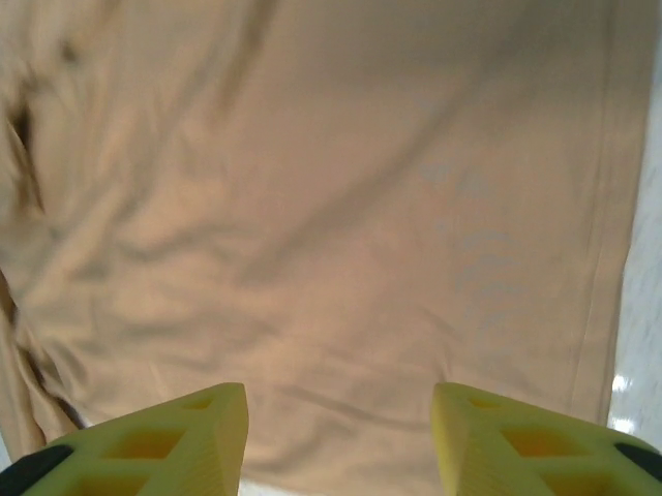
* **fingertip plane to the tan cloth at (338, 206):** 0.14 meters.
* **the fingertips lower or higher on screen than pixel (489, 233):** Lower.
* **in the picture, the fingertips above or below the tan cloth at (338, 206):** Below.
